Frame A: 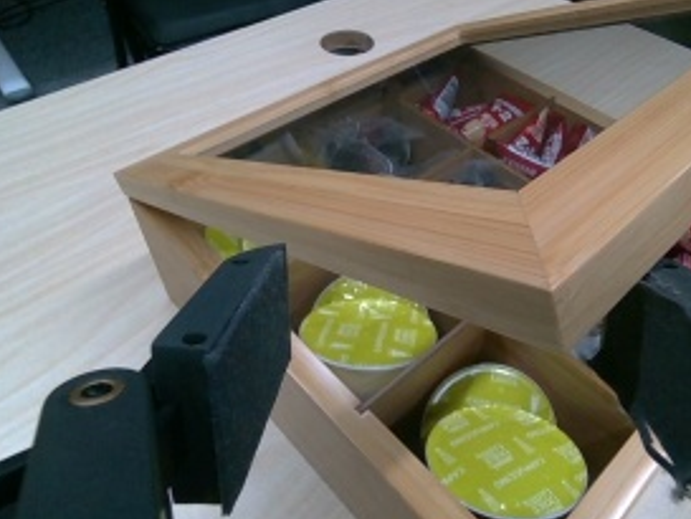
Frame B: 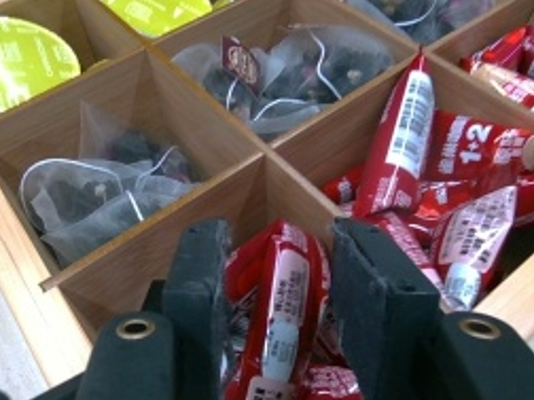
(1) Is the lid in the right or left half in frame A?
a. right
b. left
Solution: a.
